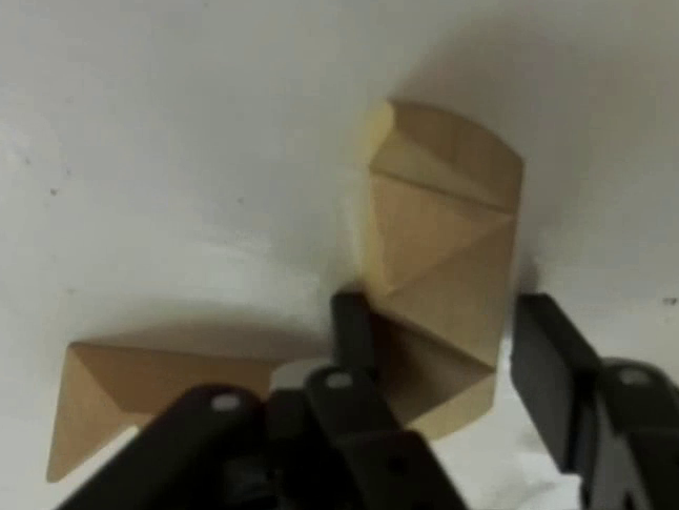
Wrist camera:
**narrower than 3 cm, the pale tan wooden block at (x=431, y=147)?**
Yep

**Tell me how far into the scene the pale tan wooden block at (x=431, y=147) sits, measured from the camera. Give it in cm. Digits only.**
13.5

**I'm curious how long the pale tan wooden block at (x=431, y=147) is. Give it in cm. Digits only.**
2.9

